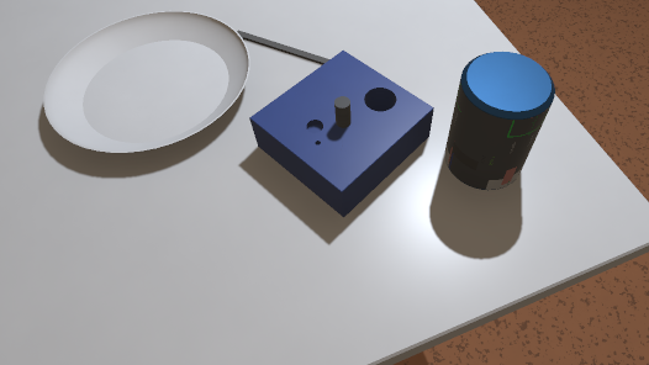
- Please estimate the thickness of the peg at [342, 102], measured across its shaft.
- around 1.4 cm
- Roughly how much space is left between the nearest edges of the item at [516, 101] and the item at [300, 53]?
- around 13.3 cm
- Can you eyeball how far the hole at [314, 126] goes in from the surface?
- around 0.7 cm
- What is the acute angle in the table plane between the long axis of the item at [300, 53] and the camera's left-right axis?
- around 27 degrees
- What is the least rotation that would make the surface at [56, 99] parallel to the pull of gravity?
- around 47 degrees
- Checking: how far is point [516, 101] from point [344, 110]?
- around 14.2 cm
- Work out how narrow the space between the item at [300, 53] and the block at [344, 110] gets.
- around 1.1 cm
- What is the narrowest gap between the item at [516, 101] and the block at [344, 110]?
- around 2.0 cm
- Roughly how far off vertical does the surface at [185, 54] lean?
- around 90 degrees
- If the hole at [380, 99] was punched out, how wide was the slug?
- around 3.1 cm
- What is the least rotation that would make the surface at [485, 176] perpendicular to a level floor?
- around 0 degrees
